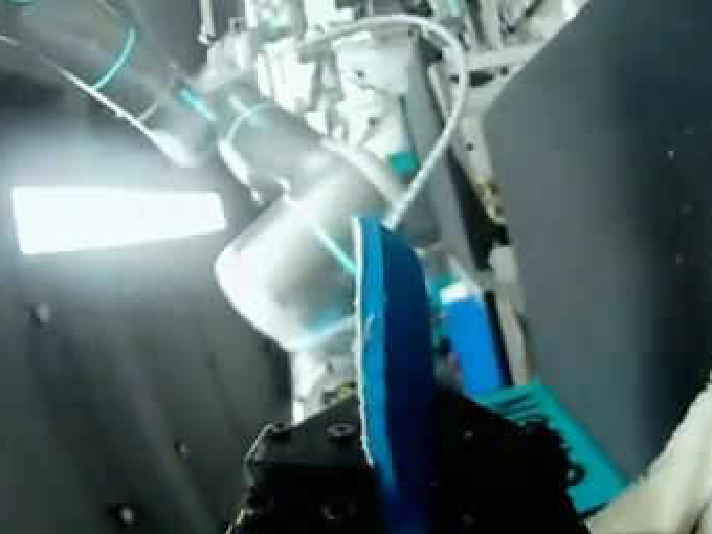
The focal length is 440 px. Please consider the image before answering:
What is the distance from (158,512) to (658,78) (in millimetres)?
3876

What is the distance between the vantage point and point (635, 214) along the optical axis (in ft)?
0.786

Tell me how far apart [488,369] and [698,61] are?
4.630 ft

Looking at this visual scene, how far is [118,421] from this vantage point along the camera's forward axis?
287.3cm

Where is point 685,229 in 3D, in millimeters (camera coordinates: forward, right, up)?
(185, 172, 17)

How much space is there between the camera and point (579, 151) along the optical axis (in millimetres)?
303

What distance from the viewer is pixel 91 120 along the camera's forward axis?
10.087 ft

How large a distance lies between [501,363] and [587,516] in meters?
1.067

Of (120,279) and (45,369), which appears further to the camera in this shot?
(120,279)

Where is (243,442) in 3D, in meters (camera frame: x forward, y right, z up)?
(4.919, -1.380, -2.110)

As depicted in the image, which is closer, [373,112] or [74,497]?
[74,497]

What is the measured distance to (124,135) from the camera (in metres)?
3.747

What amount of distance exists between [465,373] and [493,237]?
0.530 m

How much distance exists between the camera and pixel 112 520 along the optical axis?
2.404 meters

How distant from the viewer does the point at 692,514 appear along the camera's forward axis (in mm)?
141

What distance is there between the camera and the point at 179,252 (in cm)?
474.4

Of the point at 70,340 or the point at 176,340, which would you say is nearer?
the point at 70,340
